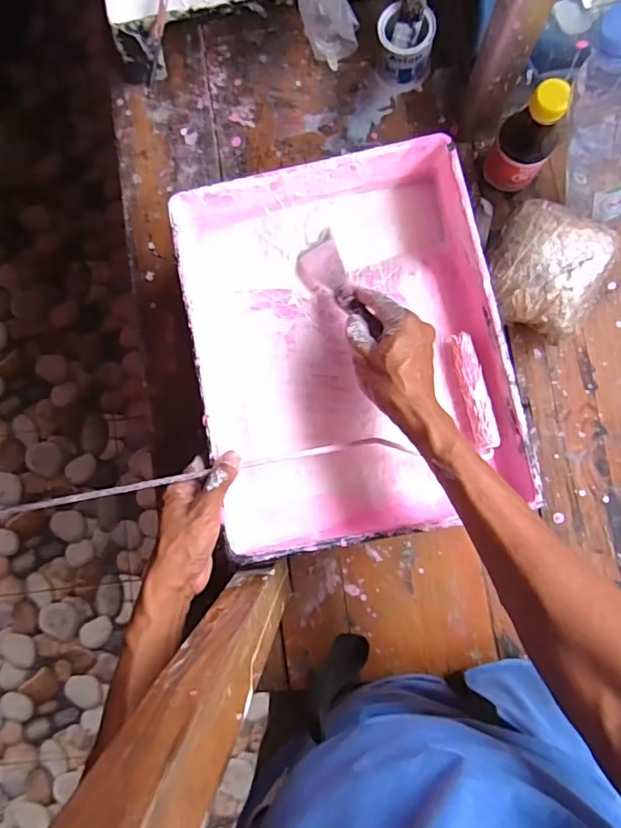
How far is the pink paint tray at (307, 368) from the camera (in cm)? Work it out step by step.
Opposite edges: (309, 162), (393, 534)
Actual span: about 36.9 cm
Apparent span = sqrt((393 - 309)^2 + (534 - 162)^2) = 381 px
Focal length: about 520 px
Distance = focal length * actual span / apparent span = 520 * 36.9 / 381 = 50.4 cm
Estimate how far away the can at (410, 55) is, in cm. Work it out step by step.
Opposite edges: (401, 0), (401, 85)
Actual span: about 9.0 cm
Apparent span = 85 - 0 = 85 px
Distance = focal length * actual span / apparent span = 520 * 9.0 / 85 = 55.1 cm
